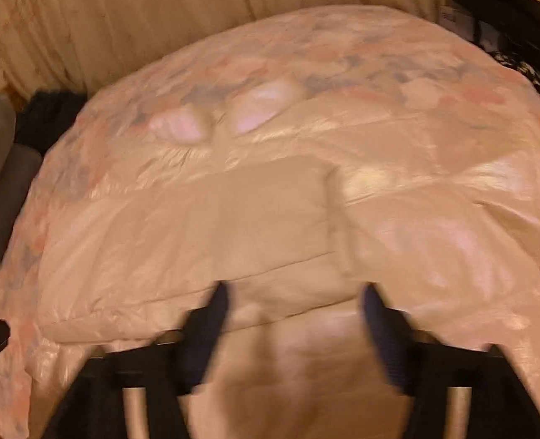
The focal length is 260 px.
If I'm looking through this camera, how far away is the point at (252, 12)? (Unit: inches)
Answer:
41.7 inches
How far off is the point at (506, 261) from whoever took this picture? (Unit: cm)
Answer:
15.2 centimetres
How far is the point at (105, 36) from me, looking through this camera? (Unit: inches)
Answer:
38.6 inches
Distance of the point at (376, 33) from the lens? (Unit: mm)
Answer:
508 millimetres
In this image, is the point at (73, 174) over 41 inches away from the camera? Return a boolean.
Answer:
False
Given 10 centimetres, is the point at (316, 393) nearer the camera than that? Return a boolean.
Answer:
False
